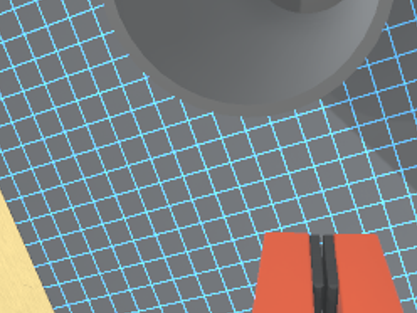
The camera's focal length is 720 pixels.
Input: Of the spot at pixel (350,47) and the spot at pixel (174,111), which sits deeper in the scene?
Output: the spot at pixel (174,111)
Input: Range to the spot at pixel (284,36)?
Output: 22.7 cm
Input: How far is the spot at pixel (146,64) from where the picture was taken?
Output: 17.1 cm
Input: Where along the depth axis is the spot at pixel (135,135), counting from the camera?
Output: 29.5 cm
